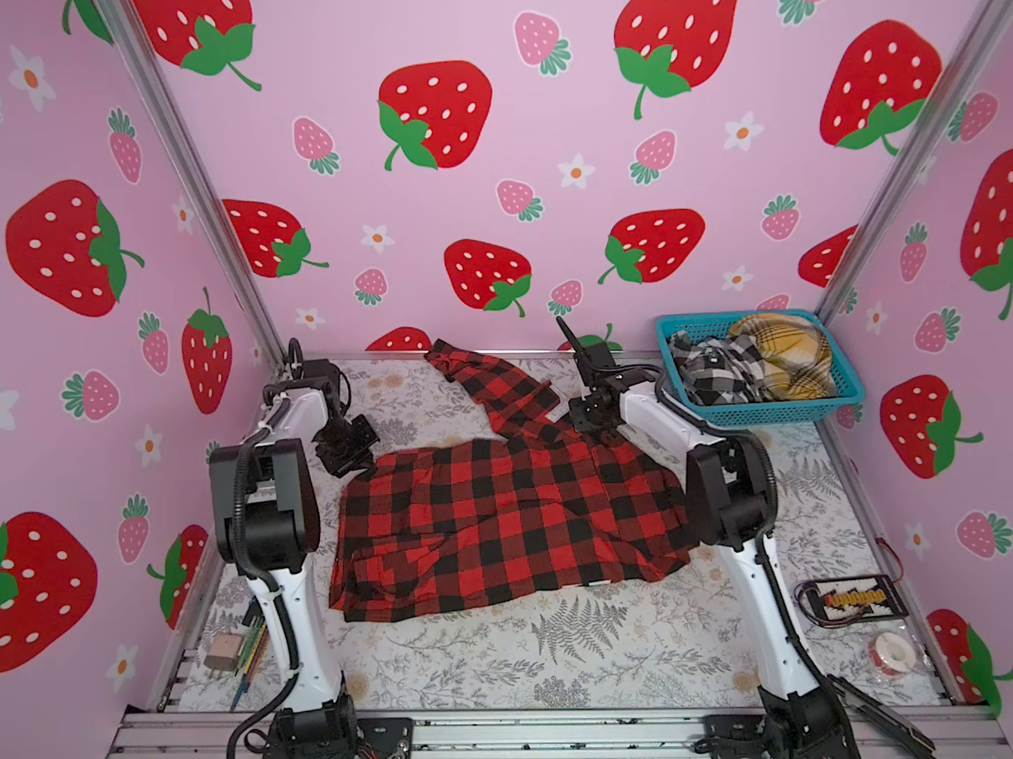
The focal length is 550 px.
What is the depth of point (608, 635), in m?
0.85
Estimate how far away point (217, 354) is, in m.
1.03
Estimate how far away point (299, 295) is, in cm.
113.1
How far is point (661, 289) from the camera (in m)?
1.14
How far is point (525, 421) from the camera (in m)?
1.11
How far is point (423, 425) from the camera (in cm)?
111.5
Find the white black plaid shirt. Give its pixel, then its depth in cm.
(721, 371), 106.3 cm
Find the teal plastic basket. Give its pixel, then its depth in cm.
(747, 364), 110.2 cm
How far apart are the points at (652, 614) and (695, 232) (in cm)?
69.4
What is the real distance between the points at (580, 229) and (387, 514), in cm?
63.9
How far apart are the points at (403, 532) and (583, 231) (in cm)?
64.9
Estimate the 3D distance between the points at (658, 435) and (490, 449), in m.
0.37
